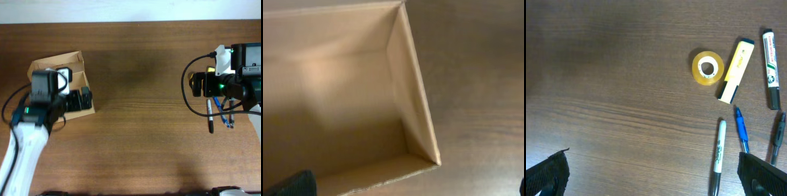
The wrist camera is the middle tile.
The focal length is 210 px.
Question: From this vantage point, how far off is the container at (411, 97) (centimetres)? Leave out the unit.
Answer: 19.9

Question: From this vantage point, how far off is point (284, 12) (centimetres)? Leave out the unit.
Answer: 17.3

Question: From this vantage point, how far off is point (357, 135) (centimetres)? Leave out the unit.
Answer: 25.9

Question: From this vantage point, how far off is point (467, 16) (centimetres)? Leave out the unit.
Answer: 30.3

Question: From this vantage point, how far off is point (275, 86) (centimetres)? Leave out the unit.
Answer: 25.7

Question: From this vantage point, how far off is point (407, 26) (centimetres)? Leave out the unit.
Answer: 18.7

